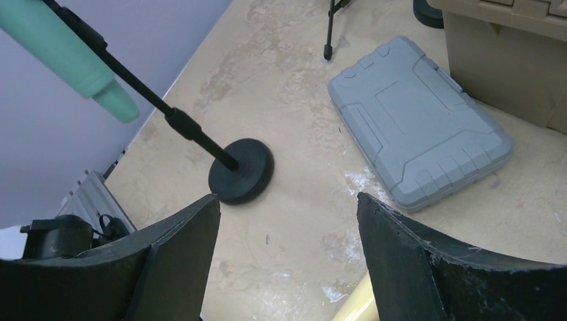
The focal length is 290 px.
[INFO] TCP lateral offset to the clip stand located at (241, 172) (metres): 0.07 to the left
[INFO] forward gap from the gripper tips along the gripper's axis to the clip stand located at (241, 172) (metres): 0.20
